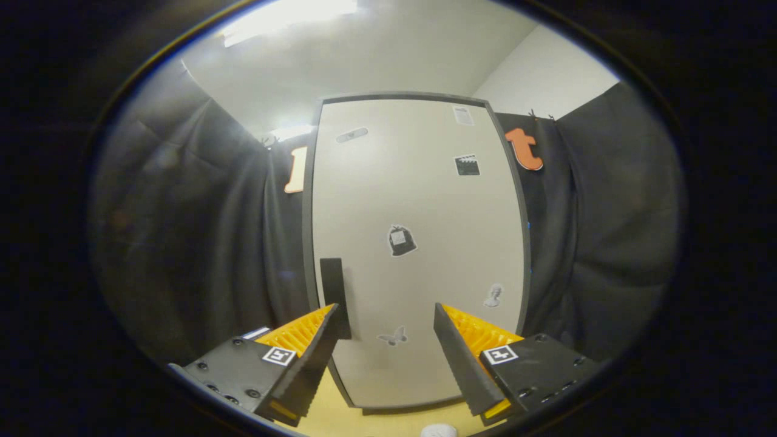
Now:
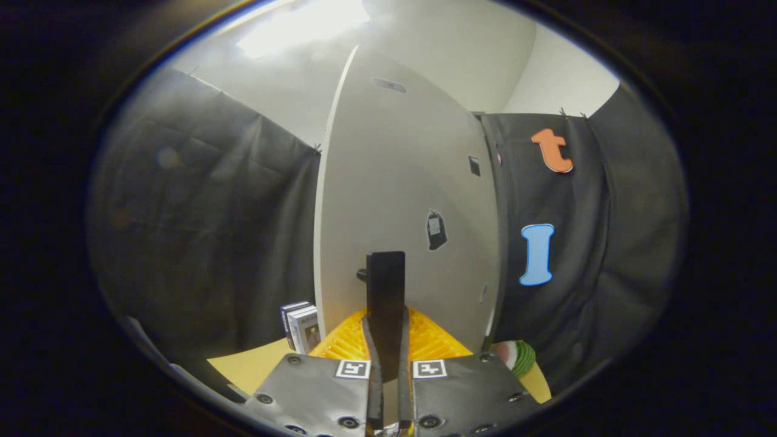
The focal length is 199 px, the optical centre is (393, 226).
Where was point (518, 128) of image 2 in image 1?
hidden
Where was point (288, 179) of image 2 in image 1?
[229, 177]
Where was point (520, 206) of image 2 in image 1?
hidden
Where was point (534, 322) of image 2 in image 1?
hidden
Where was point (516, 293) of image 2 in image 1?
hidden
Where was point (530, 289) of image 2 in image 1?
hidden
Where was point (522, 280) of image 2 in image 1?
hidden
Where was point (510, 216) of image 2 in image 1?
hidden
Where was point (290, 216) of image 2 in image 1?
[234, 222]
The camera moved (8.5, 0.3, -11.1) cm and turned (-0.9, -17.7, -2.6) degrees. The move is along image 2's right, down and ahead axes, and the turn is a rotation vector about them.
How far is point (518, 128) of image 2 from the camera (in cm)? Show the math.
Match in image 1: hidden, so can't triangulate
Estimated depth ≈ 68.9 cm
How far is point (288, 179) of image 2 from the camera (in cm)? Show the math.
Match in image 1: (229, 177)
Lens distortion: too large to triangulate
Estimated depth ≈ 92.2 cm
